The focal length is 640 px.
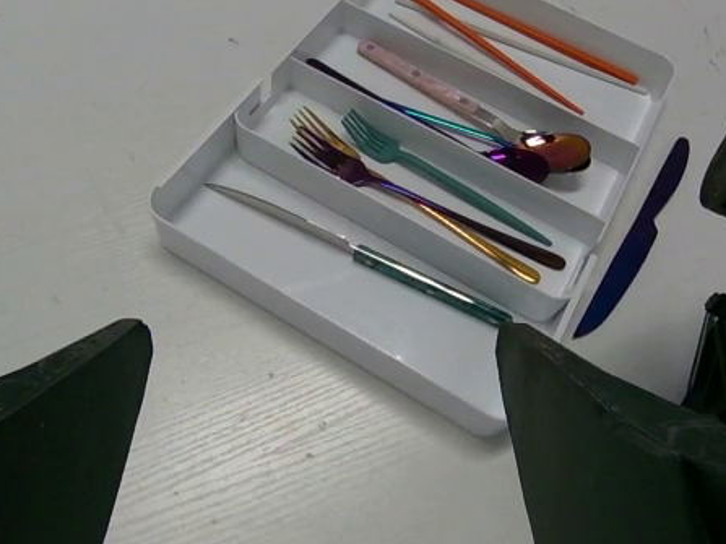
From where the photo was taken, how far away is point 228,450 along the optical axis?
379mm

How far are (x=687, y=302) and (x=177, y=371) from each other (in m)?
0.36

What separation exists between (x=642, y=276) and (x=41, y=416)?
0.45 metres

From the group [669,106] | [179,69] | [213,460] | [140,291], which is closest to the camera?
[213,460]

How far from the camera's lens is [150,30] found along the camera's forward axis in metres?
0.52

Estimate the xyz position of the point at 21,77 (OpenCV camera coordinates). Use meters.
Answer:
(-0.268, -0.153, 0.487)

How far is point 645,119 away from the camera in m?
0.54

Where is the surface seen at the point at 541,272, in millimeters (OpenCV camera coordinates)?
(127, 0, 458)

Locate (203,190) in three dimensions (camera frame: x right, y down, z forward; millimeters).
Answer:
(-115, -59, 456)

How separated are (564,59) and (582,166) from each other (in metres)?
0.14

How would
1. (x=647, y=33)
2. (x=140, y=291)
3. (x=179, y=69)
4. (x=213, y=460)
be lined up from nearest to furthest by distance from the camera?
(x=213, y=460)
(x=140, y=291)
(x=179, y=69)
(x=647, y=33)

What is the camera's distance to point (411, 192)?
46.8 cm

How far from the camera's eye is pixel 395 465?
1.273 ft

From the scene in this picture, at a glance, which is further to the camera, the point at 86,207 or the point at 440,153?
the point at 440,153

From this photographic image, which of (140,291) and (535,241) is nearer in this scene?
(140,291)

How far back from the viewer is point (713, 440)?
81 mm

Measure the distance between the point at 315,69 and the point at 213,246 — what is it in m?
0.16

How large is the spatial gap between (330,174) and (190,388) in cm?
16.8

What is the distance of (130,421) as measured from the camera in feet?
0.45

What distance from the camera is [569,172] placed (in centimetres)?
47.9

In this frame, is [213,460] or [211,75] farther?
[211,75]

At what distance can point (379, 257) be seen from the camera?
439 millimetres

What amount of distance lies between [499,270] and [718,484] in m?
0.36
